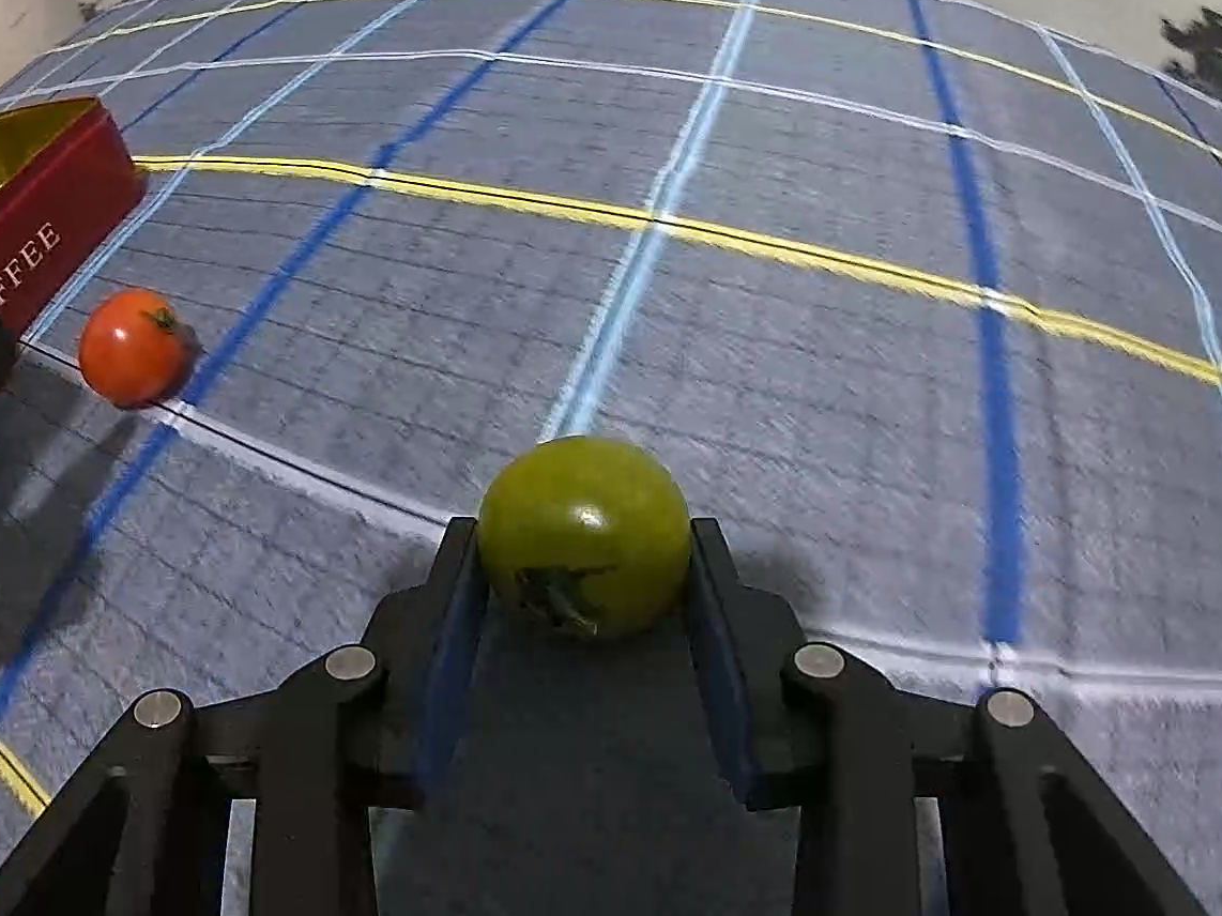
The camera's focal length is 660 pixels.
Q1. What distance separates the red tomato at pixel (136, 350) from the camera in m?
A1. 0.146

Q2. I'm about to grab the green tomato at pixel (582, 523). How wide is it in m?
A2. 0.035

Q3. Can you tell how far the green tomato at pixel (582, 523) is from the camera in m?
A3. 0.099

Q4. How long would a straight line from the green tomato at pixel (582, 523) to the red tomato at pixel (136, 350) be in m?
A4. 0.130

